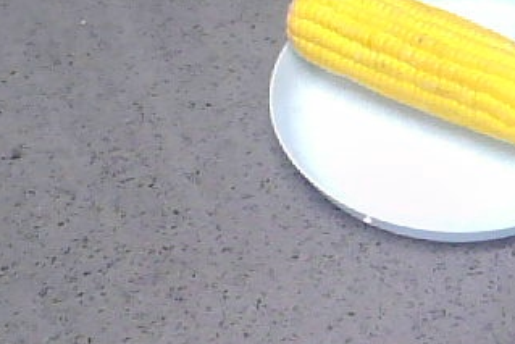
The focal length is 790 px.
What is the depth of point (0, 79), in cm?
43.6
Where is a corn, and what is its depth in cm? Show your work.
Pixel: (452, 63)
Endpoints: (447, 121), (486, 27)
Size in pixels = sqrt((486 - 447)^2 + (121 - 27)^2) = 102 px
True size ≈ 4.5 cm
Depth = focal length * true size / size in pixels = 790 * 4.5 / 102 = 34.9 cm
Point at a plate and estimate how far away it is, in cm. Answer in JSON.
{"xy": [404, 176], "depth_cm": 37.2}
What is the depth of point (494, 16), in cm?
43.5
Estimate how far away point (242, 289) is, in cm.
34.6
